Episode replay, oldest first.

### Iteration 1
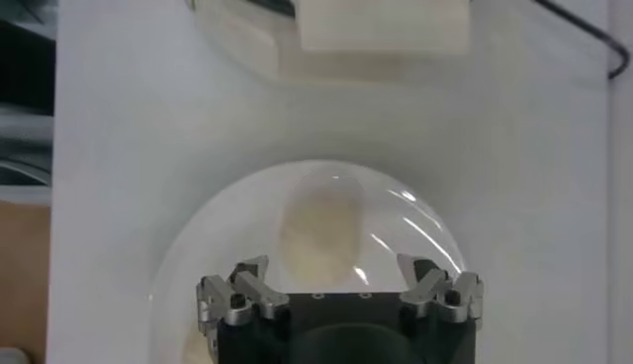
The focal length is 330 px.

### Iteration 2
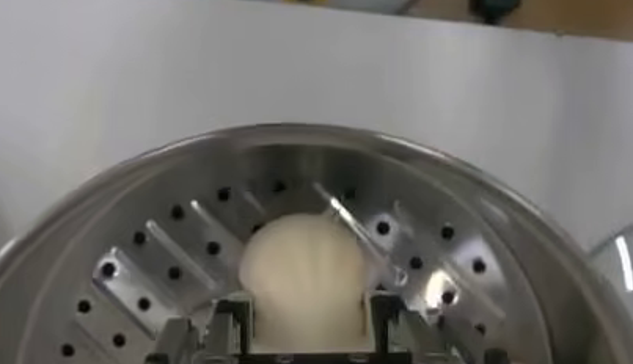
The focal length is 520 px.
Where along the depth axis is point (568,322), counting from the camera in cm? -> 24.4 centimeters.
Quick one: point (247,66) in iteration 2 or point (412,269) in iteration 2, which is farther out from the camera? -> Point (247,66) in iteration 2.
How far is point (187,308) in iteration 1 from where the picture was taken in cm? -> 30.5 centimeters.
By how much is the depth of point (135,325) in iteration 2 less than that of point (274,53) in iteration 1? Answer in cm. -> 7.1 centimeters.
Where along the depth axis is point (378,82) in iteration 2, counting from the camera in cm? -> 40.9 centimeters.
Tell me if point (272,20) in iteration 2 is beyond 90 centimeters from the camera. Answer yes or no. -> No.
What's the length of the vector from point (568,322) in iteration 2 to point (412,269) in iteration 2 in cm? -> 7.4 centimeters.
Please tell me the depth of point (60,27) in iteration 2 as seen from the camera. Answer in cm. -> 38.2 centimeters.
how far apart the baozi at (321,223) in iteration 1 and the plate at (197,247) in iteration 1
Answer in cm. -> 11.9 centimeters.
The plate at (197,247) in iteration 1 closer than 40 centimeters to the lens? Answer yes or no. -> Yes.
